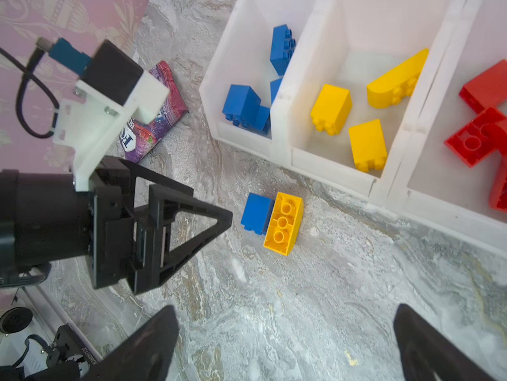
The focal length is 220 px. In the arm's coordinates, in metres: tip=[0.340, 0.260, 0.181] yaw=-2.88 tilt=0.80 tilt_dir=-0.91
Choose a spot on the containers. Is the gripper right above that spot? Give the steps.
Containers: pixel (381, 190)
Going straight down, the gripper lands at: (340, 280)
Offset right in the picture: about 0.049 m
Offset up in the picture: about 0.079 m
Picture right, in the arm's axes = (cos(yaw), sin(yaw)) = (cos(-2.88), sin(-2.88)) = (-0.966, -0.259)
Picture up, in the arm's axes = (-sin(yaw), cos(yaw)) = (0.259, -0.966)
Move = offset right * picture right + offset up * picture up = 0.049 * (-0.966, -0.259) + 0.079 * (0.259, -0.966) = (-0.027, -0.089) m
Target = tip + move = (0.340, 0.260) + (-0.027, -0.089) = (0.313, 0.171) m
Distance to move = sqrt((-0.027)^2 + (-0.089)^2) = 0.093 m
Lined up (within 0.02 m)? 0.093 >= 0.02, so no
